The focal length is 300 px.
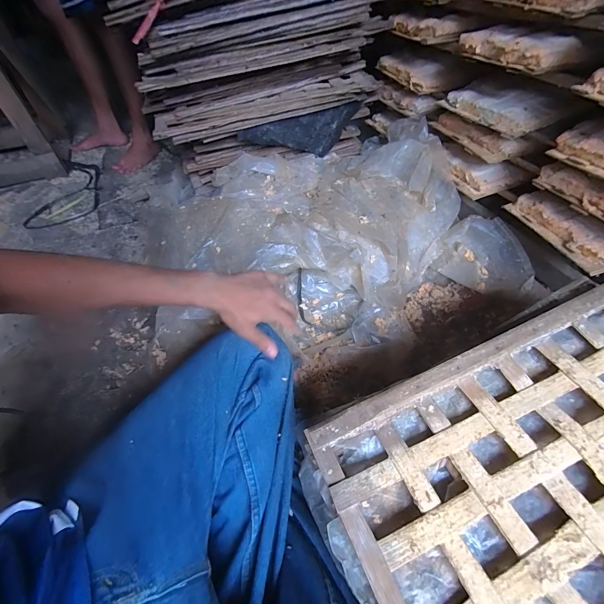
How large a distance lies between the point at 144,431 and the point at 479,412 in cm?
43.1

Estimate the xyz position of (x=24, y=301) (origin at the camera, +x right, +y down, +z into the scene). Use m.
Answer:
(-0.292, -0.001, 0.312)

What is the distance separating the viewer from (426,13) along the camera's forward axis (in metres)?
0.676

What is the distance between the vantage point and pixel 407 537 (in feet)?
0.986

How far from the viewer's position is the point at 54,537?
0.317 meters

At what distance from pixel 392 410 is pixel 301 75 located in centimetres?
82.3

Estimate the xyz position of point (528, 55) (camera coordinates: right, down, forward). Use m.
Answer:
(0.396, -0.431, 0.517)

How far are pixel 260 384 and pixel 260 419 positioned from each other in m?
0.047

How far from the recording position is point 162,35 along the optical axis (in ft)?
2.037

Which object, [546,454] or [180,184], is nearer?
[546,454]

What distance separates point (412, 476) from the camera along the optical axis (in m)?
0.332

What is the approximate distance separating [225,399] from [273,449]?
3.65 inches

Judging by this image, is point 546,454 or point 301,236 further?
point 301,236

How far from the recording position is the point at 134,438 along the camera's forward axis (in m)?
0.387

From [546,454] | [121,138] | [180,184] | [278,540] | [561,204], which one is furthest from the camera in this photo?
[121,138]

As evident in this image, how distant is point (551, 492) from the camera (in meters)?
0.315

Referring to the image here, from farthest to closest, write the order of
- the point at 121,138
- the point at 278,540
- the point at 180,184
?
the point at 121,138 > the point at 180,184 > the point at 278,540

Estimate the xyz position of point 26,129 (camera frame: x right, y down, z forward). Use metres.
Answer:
(-0.983, -0.616, 1.057)

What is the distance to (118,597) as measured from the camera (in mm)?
274

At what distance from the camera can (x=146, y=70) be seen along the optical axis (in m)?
0.666

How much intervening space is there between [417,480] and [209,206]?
65.0 cm

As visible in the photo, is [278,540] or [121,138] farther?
[121,138]

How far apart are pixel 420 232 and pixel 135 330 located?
2.393ft
